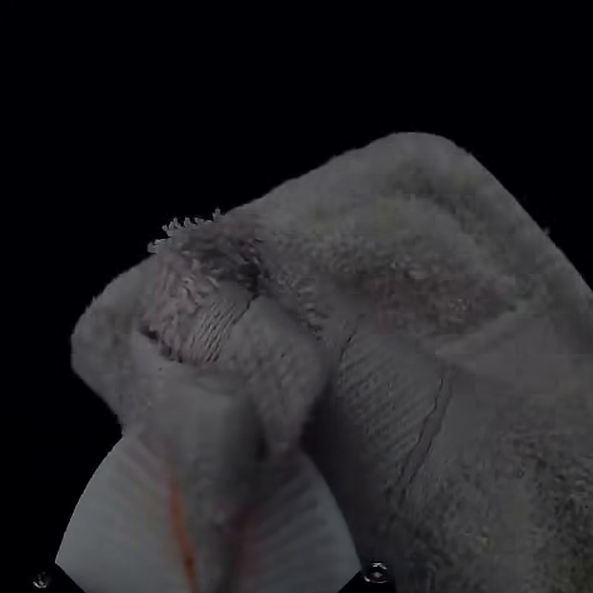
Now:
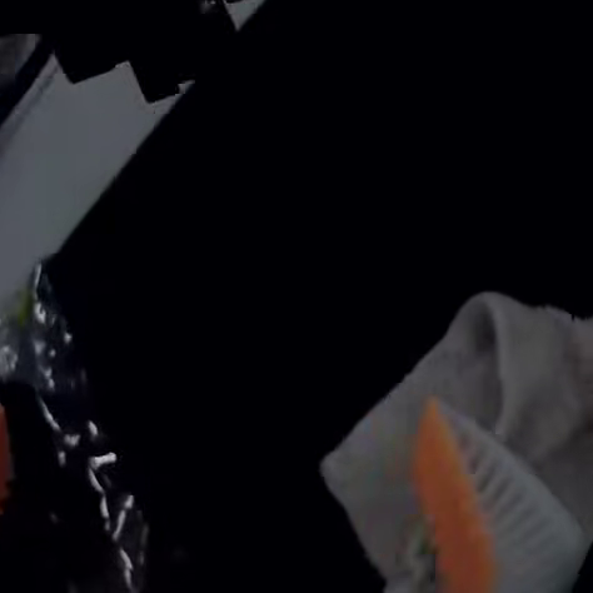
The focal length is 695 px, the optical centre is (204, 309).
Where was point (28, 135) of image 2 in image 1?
out of view
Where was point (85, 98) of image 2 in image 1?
out of view
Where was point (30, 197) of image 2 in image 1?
out of view
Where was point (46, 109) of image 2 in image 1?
out of view
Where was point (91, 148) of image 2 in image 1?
out of view
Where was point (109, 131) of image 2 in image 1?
out of view
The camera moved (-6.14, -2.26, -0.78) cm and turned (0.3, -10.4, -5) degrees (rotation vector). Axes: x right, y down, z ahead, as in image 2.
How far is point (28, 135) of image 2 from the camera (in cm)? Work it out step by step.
In image 1: out of view, so can't triangulate
Depth ≈ 61.4 cm
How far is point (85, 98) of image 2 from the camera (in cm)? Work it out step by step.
In image 1: out of view, so can't triangulate
Depth ≈ 54.6 cm
